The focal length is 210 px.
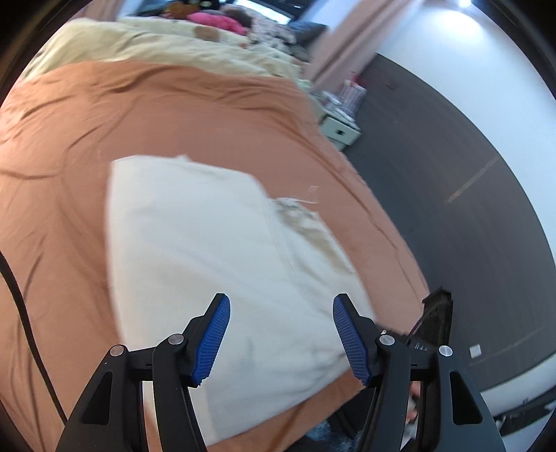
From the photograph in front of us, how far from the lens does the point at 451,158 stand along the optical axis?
96.8 cm

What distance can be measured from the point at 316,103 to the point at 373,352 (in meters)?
1.545

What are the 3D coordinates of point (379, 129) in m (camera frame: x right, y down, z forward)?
(0.773, -0.853, 1.351)

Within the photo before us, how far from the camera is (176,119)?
418 millimetres

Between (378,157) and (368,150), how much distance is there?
104 mm

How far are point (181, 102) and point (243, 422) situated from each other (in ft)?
2.308

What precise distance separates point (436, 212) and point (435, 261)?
1.080 ft

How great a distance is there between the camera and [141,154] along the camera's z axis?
1.023 feet

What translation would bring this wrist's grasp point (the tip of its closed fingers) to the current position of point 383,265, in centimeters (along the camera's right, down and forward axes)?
(27.0, 3.1, 37.1)

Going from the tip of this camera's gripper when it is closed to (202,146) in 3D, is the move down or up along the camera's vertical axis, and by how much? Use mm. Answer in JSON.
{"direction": "up", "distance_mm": 238}

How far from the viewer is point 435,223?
1.135m

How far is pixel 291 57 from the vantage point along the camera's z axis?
1.210 meters

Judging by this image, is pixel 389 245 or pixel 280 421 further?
pixel 389 245

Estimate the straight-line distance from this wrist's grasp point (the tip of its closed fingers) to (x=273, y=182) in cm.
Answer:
36.0

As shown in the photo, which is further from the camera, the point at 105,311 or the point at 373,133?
the point at 373,133

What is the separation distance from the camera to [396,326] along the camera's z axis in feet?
1.324

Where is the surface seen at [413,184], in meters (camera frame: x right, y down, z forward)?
(0.928, -0.389, 1.229)

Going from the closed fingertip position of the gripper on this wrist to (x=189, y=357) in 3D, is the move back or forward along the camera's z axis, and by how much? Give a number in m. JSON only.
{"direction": "back", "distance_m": 0.067}

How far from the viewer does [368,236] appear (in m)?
0.539

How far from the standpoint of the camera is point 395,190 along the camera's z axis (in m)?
1.345

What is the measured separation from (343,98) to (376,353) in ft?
5.891

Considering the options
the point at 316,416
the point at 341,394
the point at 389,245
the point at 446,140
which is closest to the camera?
the point at 316,416

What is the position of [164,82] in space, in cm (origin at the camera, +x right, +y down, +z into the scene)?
(-34.8, -47.7, 44.0)

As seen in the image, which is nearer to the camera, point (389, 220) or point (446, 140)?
point (389, 220)

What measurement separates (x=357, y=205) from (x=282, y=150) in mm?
269

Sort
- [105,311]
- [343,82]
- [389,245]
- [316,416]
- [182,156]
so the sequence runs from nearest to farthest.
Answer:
[105,311] → [316,416] → [182,156] → [389,245] → [343,82]

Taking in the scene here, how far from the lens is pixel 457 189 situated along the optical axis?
3.213 ft
